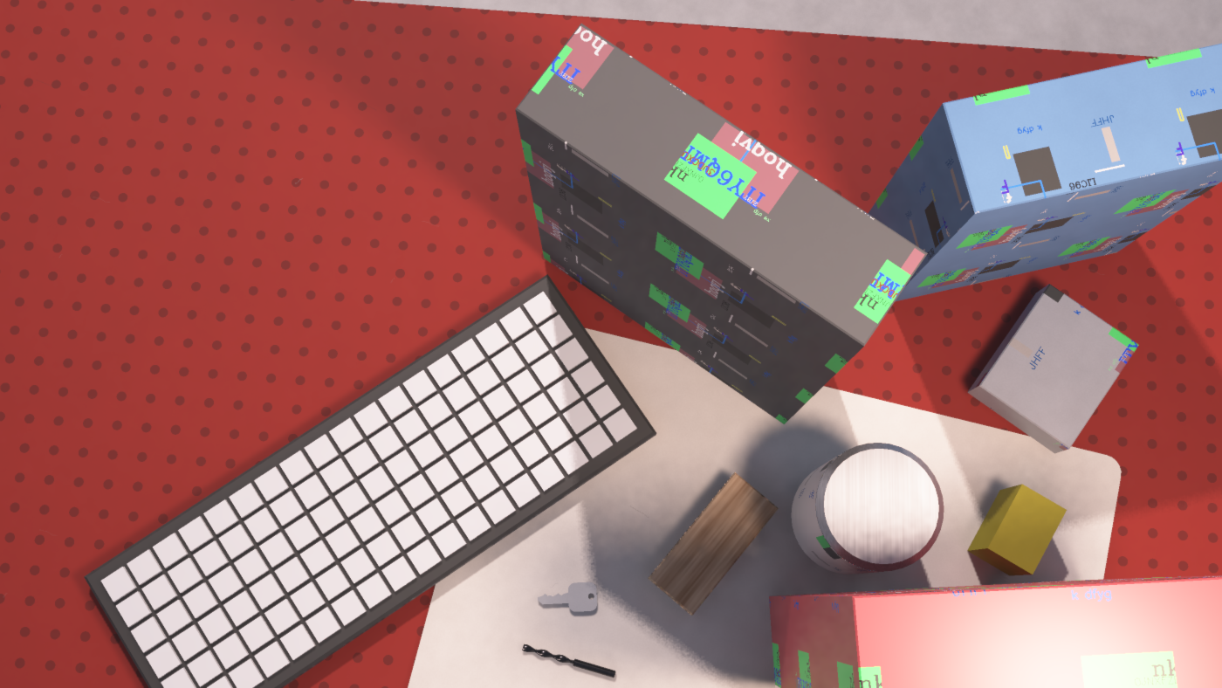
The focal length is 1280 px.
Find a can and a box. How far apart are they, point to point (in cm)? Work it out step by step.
Can: pixel (868, 510), depth: about 73.3 cm
Box: pixel (703, 228), depth: about 59.5 cm
Gap across the image: about 18.3 cm
Depth gap = 73.3 - 59.5 = 13.8 cm
Straight-line distance = sqrt(gap across the image^2 + depth gap^2) = sqrt(18.3^2 + 13.8^2) = 22.9 cm
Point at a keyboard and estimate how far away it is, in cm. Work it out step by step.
Position in the image: (374, 503)
Opposite edges: (135, 663), (604, 357)
Size in pixels = sqrt((604 - 135)^2 + (663 - 357)^2) = 560 px
True size: about 35.7 cm
Distance from the camera = focal length * true size / size in pixels = 1280 * 35.7 / 560 = 81.6 cm
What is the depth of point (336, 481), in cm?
82.9
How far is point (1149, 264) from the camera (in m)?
0.88
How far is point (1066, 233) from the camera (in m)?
0.77
